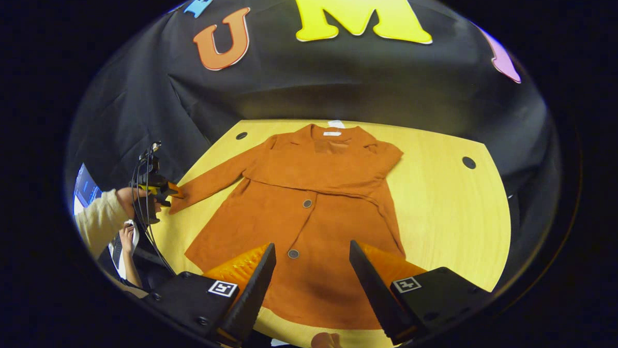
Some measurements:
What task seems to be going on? Folding a coat
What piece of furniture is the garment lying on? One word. Table
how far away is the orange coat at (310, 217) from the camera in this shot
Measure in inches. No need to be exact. ~13 inches
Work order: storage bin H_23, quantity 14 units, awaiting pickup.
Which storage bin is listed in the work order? H_23
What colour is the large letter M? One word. Yellow
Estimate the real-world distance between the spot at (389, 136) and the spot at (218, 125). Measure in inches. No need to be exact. ~35 inches
